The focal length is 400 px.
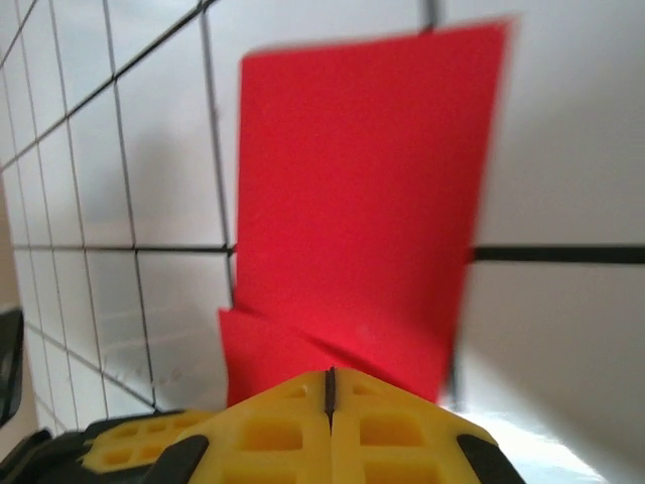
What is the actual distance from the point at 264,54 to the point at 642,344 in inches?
5.31

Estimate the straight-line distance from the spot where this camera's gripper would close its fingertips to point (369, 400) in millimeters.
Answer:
21

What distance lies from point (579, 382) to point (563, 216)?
0.117 ft

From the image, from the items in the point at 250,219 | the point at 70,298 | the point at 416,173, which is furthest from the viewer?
the point at 70,298

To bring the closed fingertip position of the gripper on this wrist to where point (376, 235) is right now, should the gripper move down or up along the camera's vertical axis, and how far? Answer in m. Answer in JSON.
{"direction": "up", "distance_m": 0.038}

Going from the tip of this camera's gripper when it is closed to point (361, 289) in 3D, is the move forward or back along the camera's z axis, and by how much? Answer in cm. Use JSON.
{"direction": "forward", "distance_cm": 3.0}

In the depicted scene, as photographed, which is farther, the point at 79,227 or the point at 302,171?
the point at 79,227

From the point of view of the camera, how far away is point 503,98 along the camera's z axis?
0.09 metres

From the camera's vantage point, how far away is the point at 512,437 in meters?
0.10

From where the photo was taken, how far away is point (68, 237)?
33.7cm

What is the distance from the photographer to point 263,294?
0.16 m

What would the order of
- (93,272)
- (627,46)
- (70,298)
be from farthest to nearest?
(70,298) > (93,272) > (627,46)

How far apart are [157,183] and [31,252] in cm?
34.2

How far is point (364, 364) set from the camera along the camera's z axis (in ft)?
0.41

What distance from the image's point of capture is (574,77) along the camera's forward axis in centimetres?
7.8

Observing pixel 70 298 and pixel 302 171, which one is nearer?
pixel 302 171

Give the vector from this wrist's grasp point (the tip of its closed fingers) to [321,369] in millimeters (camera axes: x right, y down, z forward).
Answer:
(-2, 9, 46)

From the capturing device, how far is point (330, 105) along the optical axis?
4.80 inches

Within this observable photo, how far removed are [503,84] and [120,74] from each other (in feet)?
0.71

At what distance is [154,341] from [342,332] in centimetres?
15.2

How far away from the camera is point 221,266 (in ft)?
0.57

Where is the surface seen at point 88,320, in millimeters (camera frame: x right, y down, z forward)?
(-192, 60, 324)

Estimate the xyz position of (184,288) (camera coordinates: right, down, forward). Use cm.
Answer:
(-7.0, 2.2, 20.2)

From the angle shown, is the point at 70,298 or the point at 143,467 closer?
the point at 143,467

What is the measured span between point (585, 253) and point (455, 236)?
0.03m

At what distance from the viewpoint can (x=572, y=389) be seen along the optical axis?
0.09 metres

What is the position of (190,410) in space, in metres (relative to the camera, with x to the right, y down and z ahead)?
(-0.061, 0.076, 0.183)
